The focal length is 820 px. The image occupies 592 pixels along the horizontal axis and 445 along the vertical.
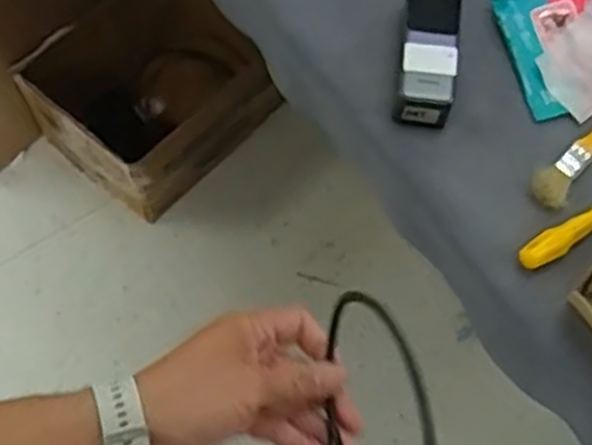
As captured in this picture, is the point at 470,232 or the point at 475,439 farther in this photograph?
the point at 475,439

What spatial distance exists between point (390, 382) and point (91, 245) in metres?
0.609

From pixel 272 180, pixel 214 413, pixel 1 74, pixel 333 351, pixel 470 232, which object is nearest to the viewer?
pixel 214 413

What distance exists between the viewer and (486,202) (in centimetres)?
78.5

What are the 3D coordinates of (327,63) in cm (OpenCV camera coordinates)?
(3.2, -16.2, 84.6)

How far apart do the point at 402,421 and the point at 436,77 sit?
80.1 centimetres

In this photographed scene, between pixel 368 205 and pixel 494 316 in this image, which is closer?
pixel 494 316

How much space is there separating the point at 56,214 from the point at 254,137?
399mm

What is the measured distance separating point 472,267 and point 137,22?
923mm

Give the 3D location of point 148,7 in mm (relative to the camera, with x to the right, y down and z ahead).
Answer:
(-261, -379, 1476)

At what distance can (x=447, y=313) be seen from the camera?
1.474 metres

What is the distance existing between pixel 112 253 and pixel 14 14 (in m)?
0.460

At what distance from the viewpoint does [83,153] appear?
1398 mm

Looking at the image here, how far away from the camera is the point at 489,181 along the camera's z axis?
2.589 ft

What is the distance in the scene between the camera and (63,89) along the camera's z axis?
1499 millimetres

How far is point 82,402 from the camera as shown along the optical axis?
0.432 m

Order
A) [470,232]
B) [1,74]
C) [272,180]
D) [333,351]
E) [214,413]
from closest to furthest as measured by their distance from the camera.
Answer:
1. [214,413]
2. [333,351]
3. [470,232]
4. [1,74]
5. [272,180]

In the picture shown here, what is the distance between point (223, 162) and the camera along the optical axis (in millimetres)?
1580

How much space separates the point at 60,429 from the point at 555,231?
488 millimetres

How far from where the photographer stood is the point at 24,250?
1529mm

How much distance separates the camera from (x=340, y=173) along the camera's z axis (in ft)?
4.985

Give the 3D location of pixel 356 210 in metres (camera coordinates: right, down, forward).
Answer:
(0.111, -0.022, 1.502)

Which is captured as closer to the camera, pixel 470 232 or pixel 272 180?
pixel 470 232
